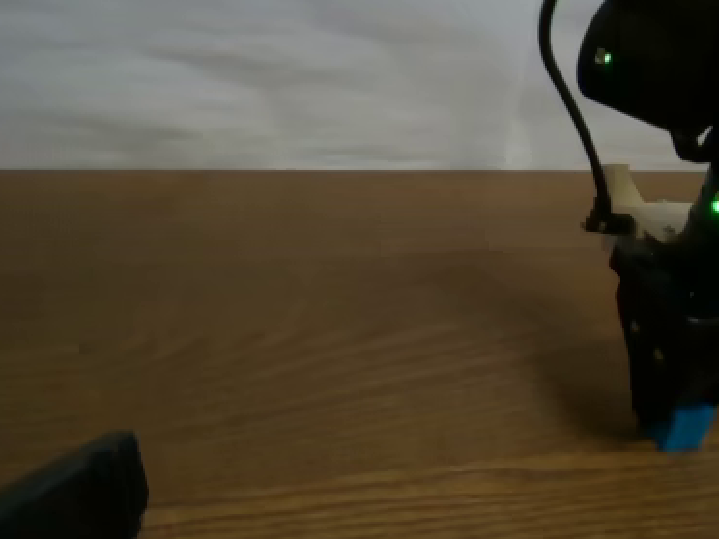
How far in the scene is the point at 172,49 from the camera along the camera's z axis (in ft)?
1.856

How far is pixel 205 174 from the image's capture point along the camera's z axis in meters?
0.617

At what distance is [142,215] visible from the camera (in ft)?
1.791

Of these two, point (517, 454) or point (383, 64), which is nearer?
point (517, 454)

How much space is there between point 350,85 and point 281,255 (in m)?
0.201

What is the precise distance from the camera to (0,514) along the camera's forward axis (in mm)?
78

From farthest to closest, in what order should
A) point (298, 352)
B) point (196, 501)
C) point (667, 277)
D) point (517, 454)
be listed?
point (298, 352) → point (517, 454) → point (196, 501) → point (667, 277)

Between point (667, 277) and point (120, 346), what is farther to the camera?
point (120, 346)

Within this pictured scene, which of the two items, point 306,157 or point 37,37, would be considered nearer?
point 37,37

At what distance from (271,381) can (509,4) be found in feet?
1.372

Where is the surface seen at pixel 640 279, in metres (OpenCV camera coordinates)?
(0.135, 0.005, 0.287)

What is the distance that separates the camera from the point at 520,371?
1.277ft

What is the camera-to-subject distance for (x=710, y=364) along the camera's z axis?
262 millimetres

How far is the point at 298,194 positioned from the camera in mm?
593

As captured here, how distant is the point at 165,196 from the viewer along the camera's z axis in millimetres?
576

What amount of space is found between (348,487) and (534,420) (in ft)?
0.373

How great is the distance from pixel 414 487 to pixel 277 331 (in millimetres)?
147

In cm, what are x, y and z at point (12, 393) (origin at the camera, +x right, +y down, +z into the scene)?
(-18.6, 6.7, 36.7)

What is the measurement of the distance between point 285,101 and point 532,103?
0.250 m

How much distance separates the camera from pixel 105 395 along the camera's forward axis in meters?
0.366

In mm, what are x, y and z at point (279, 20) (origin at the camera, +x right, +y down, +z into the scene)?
(-70, -222, 561)

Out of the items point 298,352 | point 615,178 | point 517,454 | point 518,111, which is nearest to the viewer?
point 517,454

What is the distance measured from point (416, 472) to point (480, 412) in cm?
5.9
